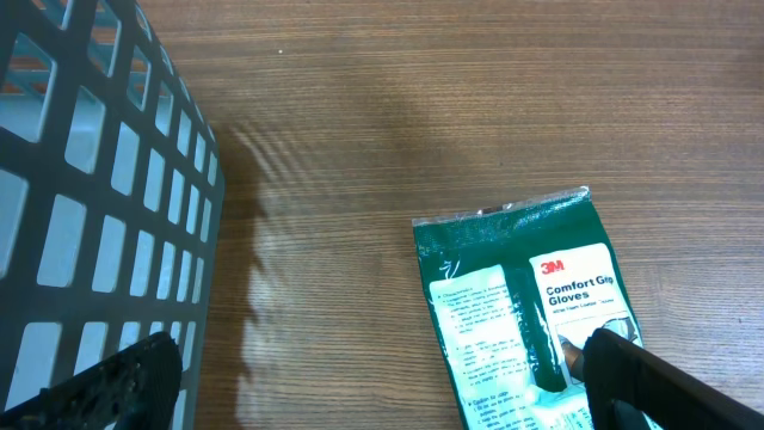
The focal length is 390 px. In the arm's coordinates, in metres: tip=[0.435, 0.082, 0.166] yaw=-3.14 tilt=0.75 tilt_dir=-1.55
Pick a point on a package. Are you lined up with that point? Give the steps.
Package: at (523, 282)
Where the gripper would land if lowered vertically: (386, 339)
Gap right in the picture ≈ 0.092 m
Gap up in the picture ≈ 0.038 m
Picture right, in the arm's axes = (cos(yaw), sin(yaw)) = (cos(-3.14), sin(-3.14)) = (-1.000, -0.002)
Picture up, in the arm's axes = (-sin(yaw), cos(yaw)) = (0.002, -1.000)
Move = gap right · picture right + gap up · picture up = 0.092 · (-1.000, -0.002) + 0.038 · (0.002, -1.000) = (-0.092, -0.038) m
Target = tip + move = (0.435, 0.082) + (-0.092, -0.038) = (0.343, 0.044) m
Length of the move = √((-0.092)² + (-0.038)²) = 0.100 m
Lined up (within 0.02 m)? 0.100 ≥ 0.02, so no
